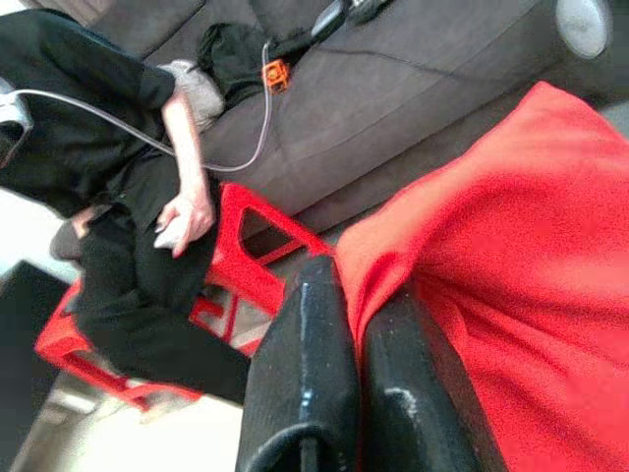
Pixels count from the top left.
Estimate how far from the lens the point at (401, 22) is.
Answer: Approximately 83.4 cm.
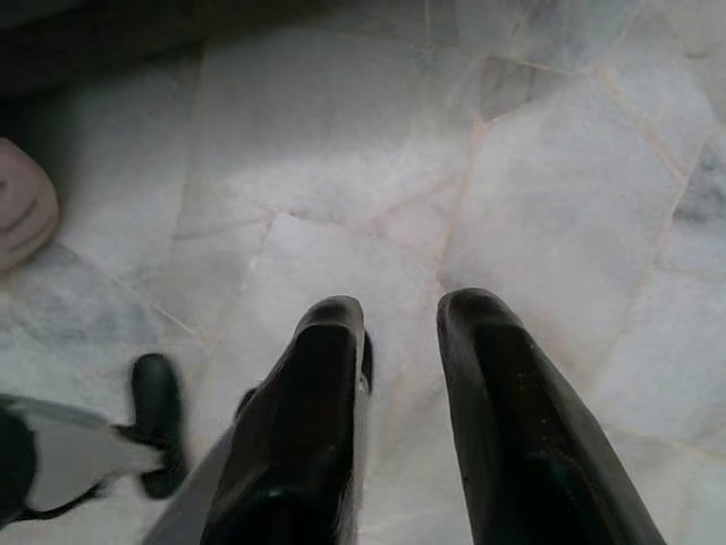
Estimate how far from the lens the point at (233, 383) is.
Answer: Approximately 65.0 cm.
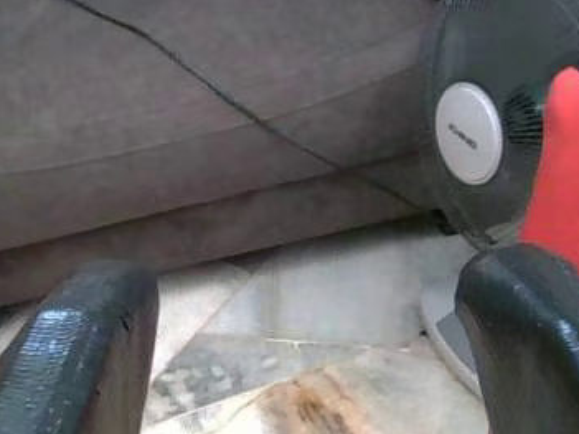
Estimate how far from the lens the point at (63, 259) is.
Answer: Approximately 91.5 cm.
